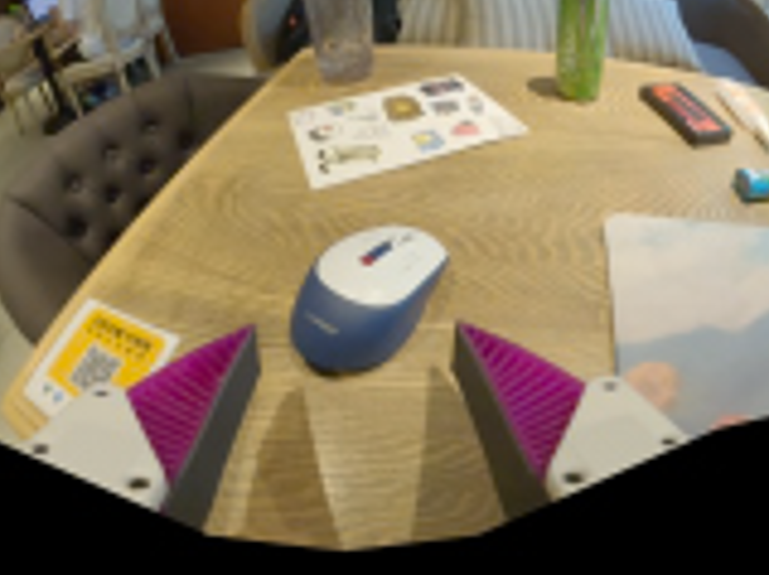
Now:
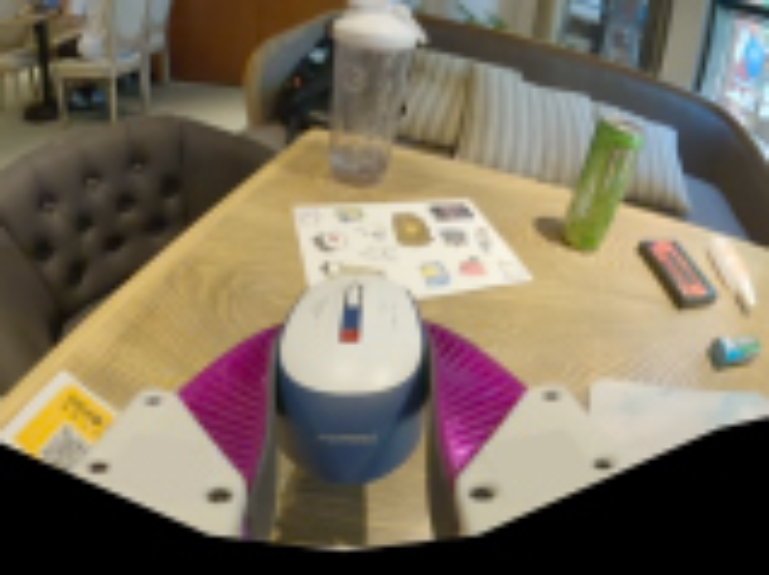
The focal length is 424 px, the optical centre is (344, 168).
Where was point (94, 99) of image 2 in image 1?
[107, 94]
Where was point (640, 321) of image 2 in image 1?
[651, 158]
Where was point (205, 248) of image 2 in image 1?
[210, 165]
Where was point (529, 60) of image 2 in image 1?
out of view
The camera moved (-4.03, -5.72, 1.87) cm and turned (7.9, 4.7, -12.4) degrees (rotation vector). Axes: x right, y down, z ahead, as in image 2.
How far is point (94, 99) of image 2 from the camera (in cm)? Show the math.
Same point in image 1: (107, 94)
Lens distortion: too large to triangulate
Depth by eye ~ 265.2 cm
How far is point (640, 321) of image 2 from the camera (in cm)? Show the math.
Same point in image 1: (651, 158)
Lens distortion: too large to triangulate
Depth by eye ~ 32.4 cm
